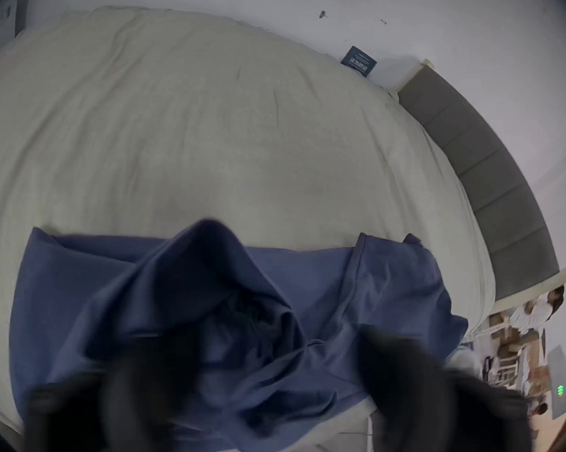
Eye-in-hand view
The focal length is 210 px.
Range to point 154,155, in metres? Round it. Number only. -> 0.16
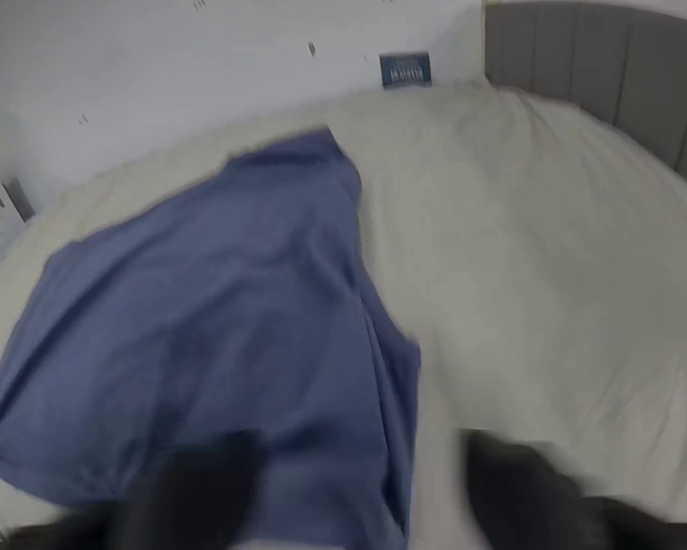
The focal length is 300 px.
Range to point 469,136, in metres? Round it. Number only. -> 0.43
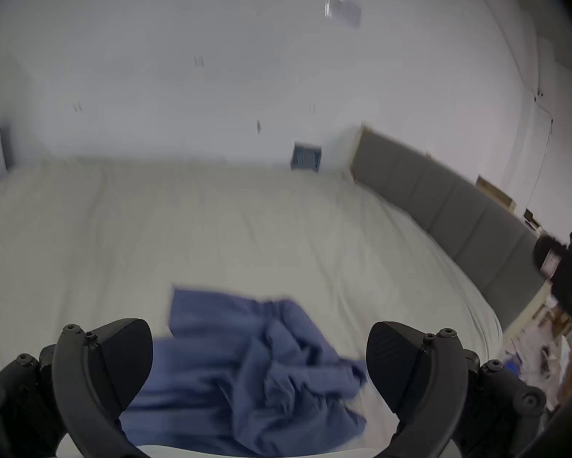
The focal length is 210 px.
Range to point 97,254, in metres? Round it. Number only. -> 0.32
